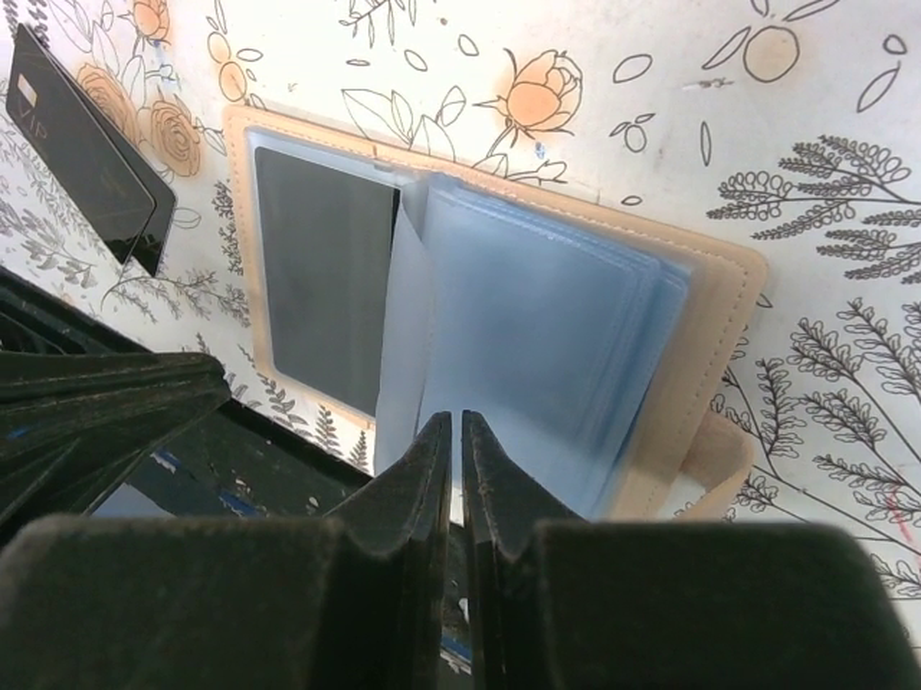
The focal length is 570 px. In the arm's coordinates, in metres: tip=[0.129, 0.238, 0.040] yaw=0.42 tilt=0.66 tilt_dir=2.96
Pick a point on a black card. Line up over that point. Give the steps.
Black card: at (117, 190)
Where the gripper would land: (506, 378)
Gap right in the image: about -0.184 m
Gap up in the image: about 0.033 m
Image right, in the arm's axes = (cos(yaw), sin(yaw)) = (cos(0.42), sin(0.42)) = (0.913, 0.408)
Image up, in the arm's axes = (-sin(yaw), cos(yaw)) = (-0.408, 0.913)
Move = gap right * image right + gap up * image up = -0.184 * (0.913, 0.408) + 0.033 * (-0.408, 0.913) = (-0.181, -0.045) m
Target = tip + move = (0.129, 0.238) + (-0.181, -0.045) = (-0.052, 0.193) m
Length of the move = sqrt((-0.181)^2 + (-0.045)^2) = 0.187 m
Lined up to begin with (within 0.02 m)? 0.187 >= 0.02, so no
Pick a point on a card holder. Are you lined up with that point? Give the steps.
Card holder: at (664, 295)
Where the gripper would land: (506, 378)
Gap right in the image: about 0.041 m
Gap up in the image: about 0.039 m
Image right, in the arm's axes = (cos(yaw), sin(yaw)) = (cos(0.42), sin(0.42)) = (0.913, 0.408)
Image up, in the arm's axes = (-sin(yaw), cos(yaw)) = (-0.408, 0.913)
Move = gap right * image right + gap up * image up = 0.041 * (0.913, 0.408) + 0.039 * (-0.408, 0.913) = (0.022, 0.052) m
Target = tip + move = (0.129, 0.238) + (0.022, 0.052) = (0.151, 0.290) m
Length of the move = sqrt(0.022^2 + 0.052^2) = 0.056 m
Lined up (within 0.02 m)? 0.056 >= 0.02, so no
